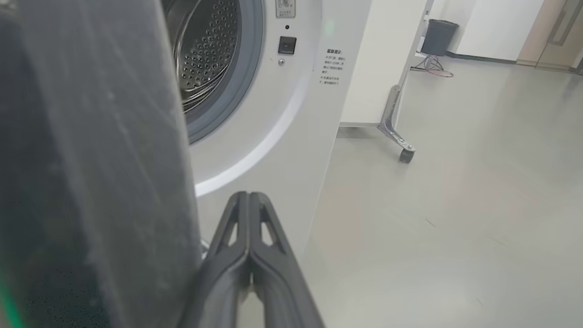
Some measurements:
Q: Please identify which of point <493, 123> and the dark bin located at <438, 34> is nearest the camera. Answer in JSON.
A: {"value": "point <493, 123>"}
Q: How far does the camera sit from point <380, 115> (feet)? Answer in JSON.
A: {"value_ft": 4.5}
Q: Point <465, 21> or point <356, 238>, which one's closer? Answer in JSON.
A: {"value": "point <356, 238>"}
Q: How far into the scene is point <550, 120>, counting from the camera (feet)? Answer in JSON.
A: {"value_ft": 7.0}
